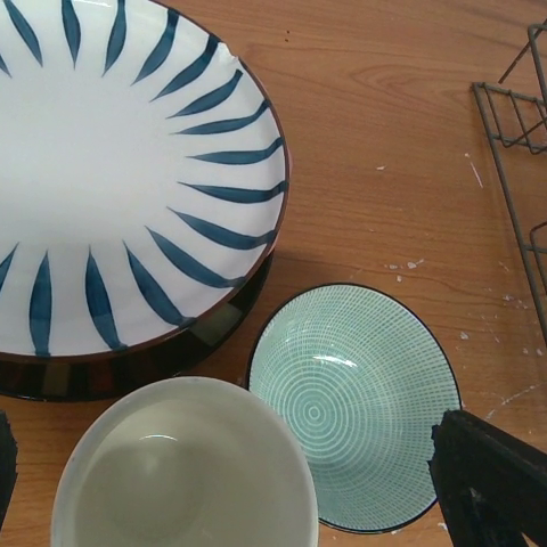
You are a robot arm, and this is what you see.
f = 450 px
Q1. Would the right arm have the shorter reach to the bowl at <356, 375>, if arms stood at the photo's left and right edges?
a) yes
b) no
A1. a)

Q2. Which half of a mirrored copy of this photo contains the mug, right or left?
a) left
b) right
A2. b)

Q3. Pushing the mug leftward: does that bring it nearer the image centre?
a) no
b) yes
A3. a)

